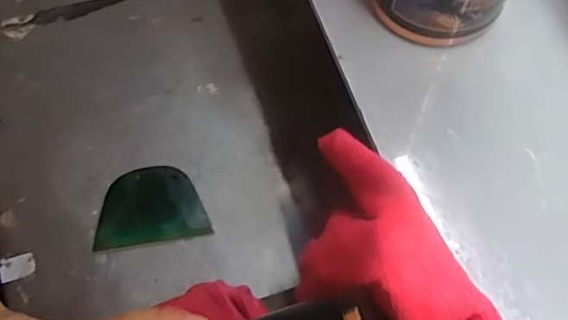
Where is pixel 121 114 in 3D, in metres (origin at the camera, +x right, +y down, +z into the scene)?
(-0.129, -0.036, 0.441)

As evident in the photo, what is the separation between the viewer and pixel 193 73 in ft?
1.50

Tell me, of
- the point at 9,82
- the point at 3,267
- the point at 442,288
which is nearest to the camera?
the point at 442,288

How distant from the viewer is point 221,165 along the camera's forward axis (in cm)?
42.6

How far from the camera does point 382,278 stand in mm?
251

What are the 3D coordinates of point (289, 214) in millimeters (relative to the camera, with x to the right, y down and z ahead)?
(4, 40, 407)

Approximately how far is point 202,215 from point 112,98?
0.413 ft

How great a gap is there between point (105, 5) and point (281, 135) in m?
0.20

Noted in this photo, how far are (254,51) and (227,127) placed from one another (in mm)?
73

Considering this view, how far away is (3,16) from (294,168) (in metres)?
0.28

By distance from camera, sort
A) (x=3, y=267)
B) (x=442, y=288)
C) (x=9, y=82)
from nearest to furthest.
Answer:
(x=442, y=288) → (x=3, y=267) → (x=9, y=82)

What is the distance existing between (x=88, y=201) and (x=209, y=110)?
4.57 inches

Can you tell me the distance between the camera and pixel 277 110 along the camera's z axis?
44.6 cm

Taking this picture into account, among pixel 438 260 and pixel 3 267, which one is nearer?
pixel 438 260

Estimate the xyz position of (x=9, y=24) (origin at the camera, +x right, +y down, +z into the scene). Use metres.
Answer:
(-0.232, -0.114, 0.469)

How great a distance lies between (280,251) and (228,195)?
0.193ft

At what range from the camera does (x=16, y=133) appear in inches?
16.97

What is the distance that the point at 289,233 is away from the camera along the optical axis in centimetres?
40.0

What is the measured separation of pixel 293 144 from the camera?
1.407 feet

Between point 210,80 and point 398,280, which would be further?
point 210,80

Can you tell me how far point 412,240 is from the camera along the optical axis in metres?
0.25

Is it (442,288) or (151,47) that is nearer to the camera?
(442,288)

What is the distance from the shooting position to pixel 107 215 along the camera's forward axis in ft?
1.29
